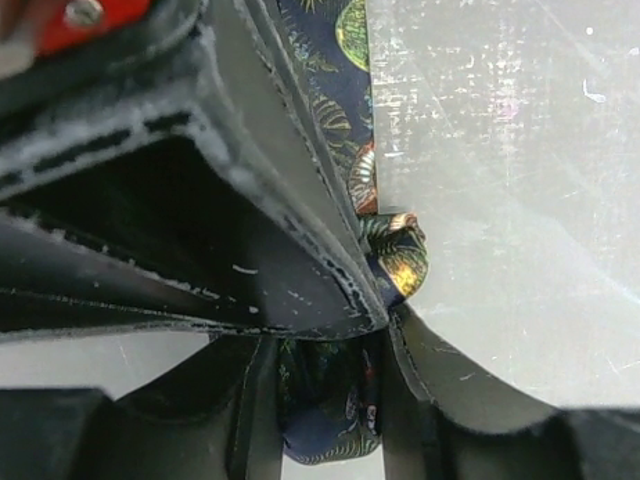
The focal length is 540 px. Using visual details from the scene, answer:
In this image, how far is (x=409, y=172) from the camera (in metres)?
0.14

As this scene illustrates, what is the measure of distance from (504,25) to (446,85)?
20 mm

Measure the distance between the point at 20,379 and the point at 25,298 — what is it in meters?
0.10

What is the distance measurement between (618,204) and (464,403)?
0.353 feet

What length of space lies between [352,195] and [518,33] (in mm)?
58

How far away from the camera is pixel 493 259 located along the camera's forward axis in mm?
155

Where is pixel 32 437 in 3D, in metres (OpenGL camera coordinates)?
(-0.017, -0.012, -0.033)

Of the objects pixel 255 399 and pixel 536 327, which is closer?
pixel 255 399

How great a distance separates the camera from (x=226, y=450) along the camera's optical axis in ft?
0.20

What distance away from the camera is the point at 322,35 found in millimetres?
124

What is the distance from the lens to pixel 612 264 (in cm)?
15.8

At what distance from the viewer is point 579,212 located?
15.1 cm

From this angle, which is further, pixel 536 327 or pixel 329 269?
pixel 536 327

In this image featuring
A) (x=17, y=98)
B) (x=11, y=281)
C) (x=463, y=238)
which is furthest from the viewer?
(x=463, y=238)

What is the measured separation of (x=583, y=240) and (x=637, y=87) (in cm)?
4.4

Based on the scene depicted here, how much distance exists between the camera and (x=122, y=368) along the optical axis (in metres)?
0.16

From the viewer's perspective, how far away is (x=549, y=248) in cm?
15.5

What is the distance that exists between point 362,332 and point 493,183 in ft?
0.21

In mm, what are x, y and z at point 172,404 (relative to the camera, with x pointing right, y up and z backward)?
(-19, -22, -72)

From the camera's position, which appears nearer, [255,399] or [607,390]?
[255,399]

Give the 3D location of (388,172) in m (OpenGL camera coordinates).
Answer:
(0.018, 0.018, -0.144)

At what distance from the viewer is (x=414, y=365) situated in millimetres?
89

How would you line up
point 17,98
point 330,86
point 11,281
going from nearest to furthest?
point 17,98
point 11,281
point 330,86
